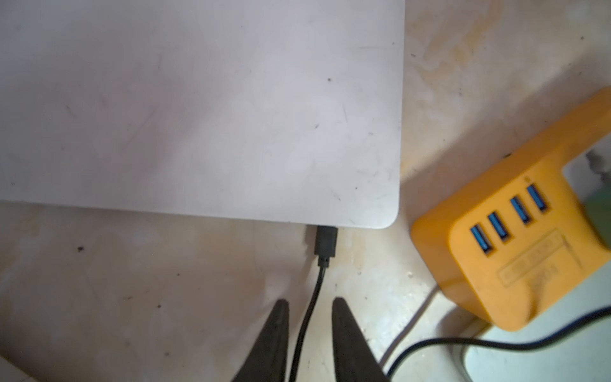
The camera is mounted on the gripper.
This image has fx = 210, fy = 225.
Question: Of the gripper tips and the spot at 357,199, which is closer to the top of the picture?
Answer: The spot at 357,199.

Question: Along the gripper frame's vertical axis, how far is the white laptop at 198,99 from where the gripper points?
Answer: Up by 3.0in.

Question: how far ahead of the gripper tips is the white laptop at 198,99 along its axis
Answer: 2.1in.

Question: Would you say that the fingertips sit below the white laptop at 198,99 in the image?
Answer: Yes.

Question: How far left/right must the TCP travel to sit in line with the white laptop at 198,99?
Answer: Left by 2.2in.

